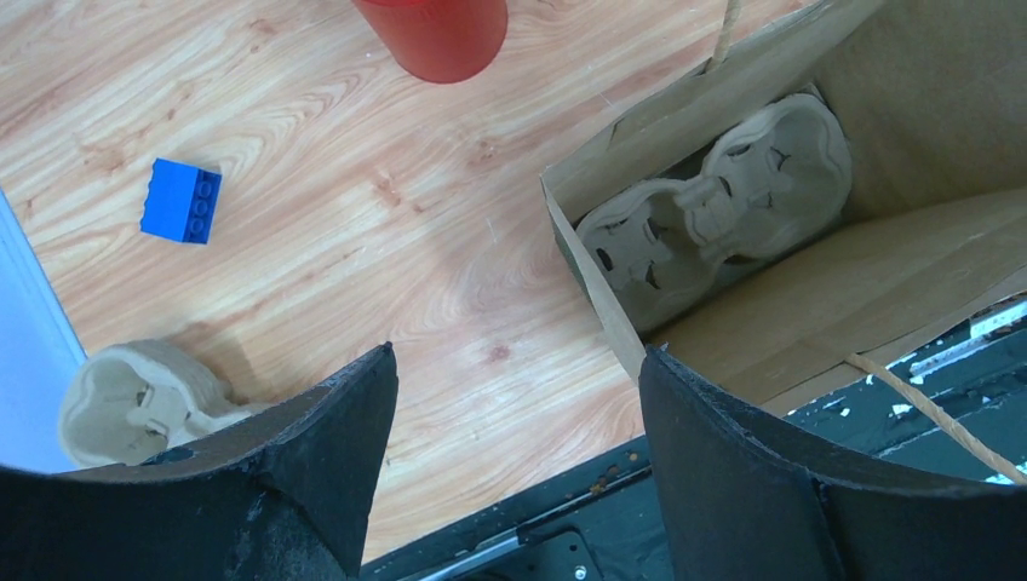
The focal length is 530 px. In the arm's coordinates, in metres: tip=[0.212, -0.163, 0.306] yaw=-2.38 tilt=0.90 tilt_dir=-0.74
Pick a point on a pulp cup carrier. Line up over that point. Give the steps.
Pulp cup carrier: at (716, 206)
Going straight down, the gripper lands at: (550, 317)
Gap right in the image: about 0.122 m
Gap up in the image: about 0.085 m
Image right, in the arm's axes = (cos(yaw), sin(yaw)) = (cos(-2.38), sin(-2.38)) = (-0.724, -0.690)
Image up, in the arm's axes = (-sin(yaw), cos(yaw)) = (0.690, -0.724)
Move = gap right * image right + gap up * image up = 0.122 * (-0.724, -0.690) + 0.085 * (0.690, -0.724) = (-0.030, -0.146) m
New position = tip + move = (0.212, -0.163) + (-0.030, -0.146) = (0.182, -0.309) m
Distance to move = sqrt((-0.030)^2 + (-0.146)^2) = 0.149 m
Lined up already (within 0.02 m)? 0.149 >= 0.02, so no
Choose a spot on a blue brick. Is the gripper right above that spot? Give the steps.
Blue brick: at (183, 201)
Going straight down, the gripper lands at: (550, 317)
Gap right in the image: about -0.304 m
Gap up in the image: about 0.094 m
Image right, in the arm's axes = (cos(yaw), sin(yaw)) = (cos(-2.38), sin(-2.38)) = (-0.724, -0.690)
Image up, in the arm's axes = (-sin(yaw), cos(yaw)) = (0.690, -0.724)
Move = gap right * image right + gap up * image up = -0.304 * (-0.724, -0.690) + 0.094 * (0.690, -0.724) = (0.285, 0.142) m
New position = tip + move = (0.212, -0.163) + (0.285, 0.142) = (0.497, -0.021) m
Distance to move = sqrt(0.285^2 + 0.142^2) = 0.318 m
Lined up (within 0.02 m)? 0.318 >= 0.02, so no
